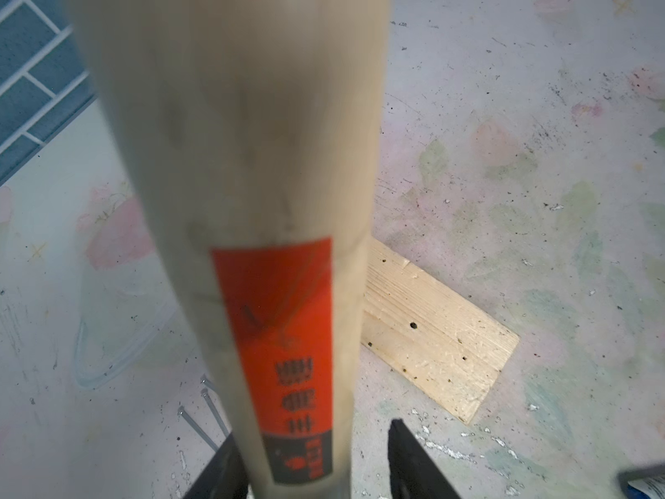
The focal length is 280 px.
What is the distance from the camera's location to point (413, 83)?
1.084 feet

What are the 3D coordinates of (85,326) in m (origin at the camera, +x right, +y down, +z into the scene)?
(-0.274, 0.080, 0.292)

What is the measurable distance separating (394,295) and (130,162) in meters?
0.215

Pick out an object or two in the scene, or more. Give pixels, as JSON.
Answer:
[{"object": "orange-and-black label", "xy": [284, 346]}]

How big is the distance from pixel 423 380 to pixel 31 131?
0.538m

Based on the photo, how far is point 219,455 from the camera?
0.240 ft

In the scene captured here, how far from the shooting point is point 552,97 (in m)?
0.312

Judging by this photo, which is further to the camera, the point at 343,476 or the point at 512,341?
the point at 512,341

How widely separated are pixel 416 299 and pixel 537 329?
122mm

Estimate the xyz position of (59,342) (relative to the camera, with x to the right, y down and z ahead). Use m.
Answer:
(-0.305, 0.096, 0.290)

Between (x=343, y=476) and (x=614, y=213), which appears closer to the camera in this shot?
(x=343, y=476)

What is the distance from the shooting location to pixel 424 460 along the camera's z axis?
72 millimetres

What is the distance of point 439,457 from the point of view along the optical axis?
0.238 metres

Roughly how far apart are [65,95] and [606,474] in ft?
2.250

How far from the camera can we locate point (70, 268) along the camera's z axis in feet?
1.016

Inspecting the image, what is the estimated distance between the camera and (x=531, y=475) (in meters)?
0.231

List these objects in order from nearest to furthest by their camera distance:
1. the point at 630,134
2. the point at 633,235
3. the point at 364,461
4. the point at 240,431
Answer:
the point at 240,431
the point at 364,461
the point at 633,235
the point at 630,134

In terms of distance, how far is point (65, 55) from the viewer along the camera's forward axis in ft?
1.109
